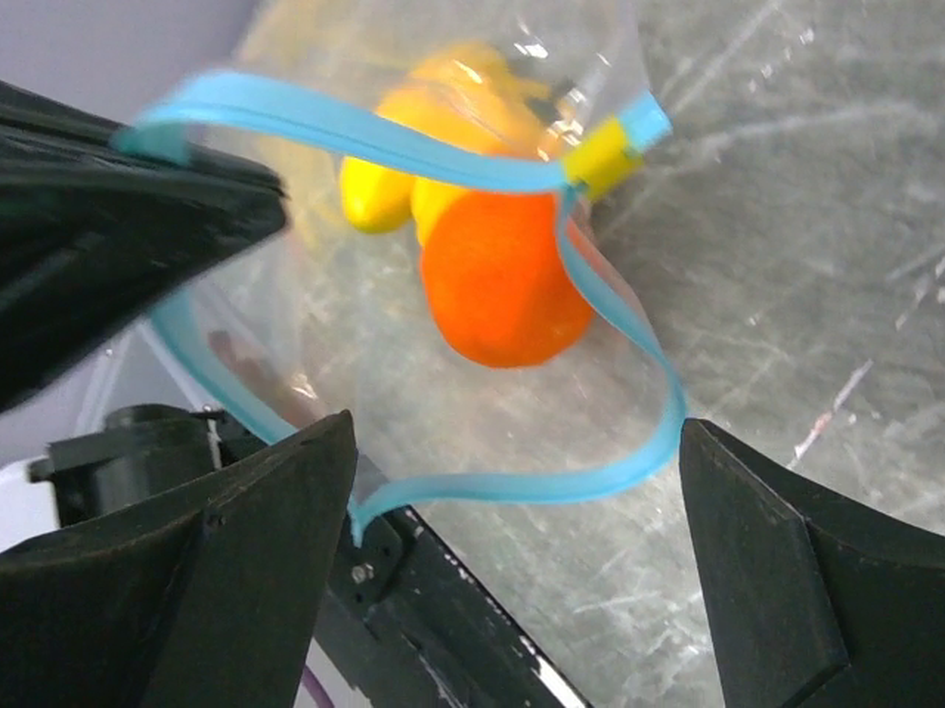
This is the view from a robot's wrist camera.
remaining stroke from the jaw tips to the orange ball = 8.2 cm
